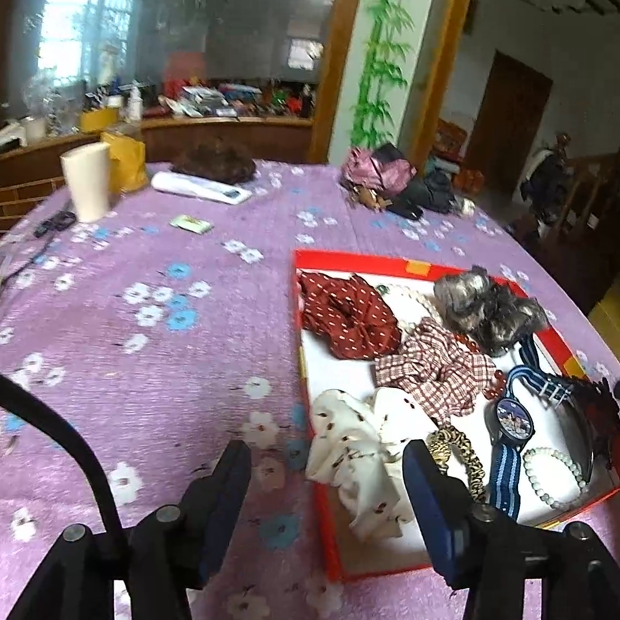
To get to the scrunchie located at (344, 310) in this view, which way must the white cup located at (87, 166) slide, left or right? right
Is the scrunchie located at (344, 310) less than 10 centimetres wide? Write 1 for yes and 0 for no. 1
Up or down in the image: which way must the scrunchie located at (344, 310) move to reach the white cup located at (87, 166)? up
